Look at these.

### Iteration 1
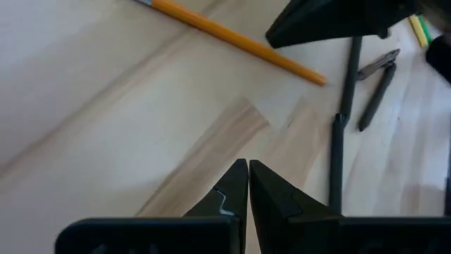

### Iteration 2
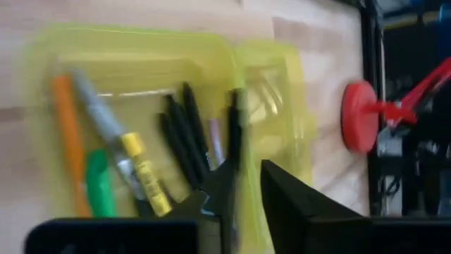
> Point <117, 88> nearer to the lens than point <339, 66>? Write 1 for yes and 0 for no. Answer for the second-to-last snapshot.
1
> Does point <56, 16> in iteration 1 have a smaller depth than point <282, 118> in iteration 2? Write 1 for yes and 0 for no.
1
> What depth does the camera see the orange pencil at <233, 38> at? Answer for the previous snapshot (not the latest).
about 16.6 cm
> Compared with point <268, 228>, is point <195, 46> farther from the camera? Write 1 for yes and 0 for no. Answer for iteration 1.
1
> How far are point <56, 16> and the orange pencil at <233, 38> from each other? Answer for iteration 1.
about 10.4 cm
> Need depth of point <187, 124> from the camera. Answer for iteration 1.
about 13.8 cm
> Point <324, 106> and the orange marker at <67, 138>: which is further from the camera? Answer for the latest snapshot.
point <324, 106>
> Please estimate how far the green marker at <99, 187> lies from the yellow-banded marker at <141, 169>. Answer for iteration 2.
about 2.7 cm
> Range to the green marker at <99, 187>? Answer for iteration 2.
about 14.4 cm
